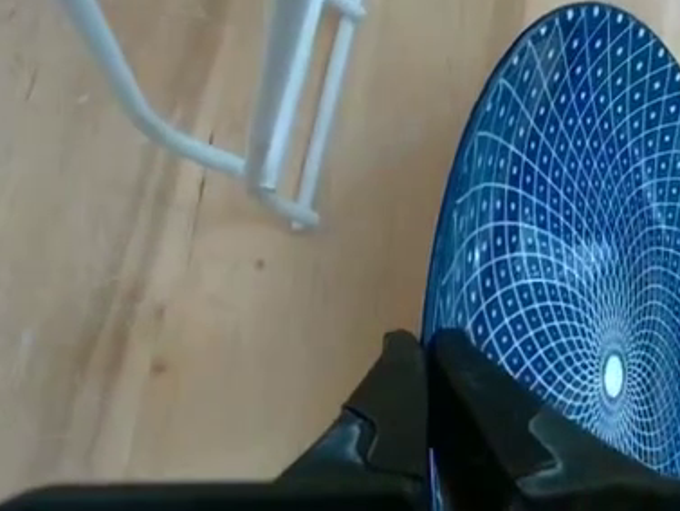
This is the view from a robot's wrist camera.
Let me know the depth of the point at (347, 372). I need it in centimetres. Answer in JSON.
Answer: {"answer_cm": 18.0}
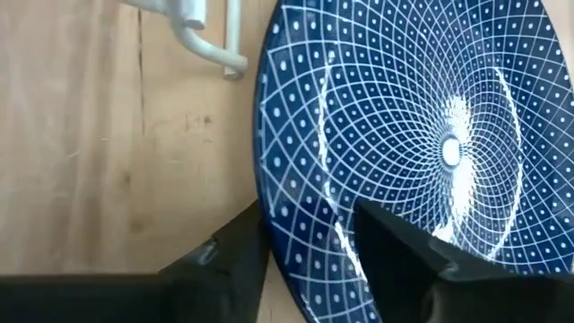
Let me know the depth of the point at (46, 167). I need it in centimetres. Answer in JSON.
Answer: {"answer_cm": 7.2}
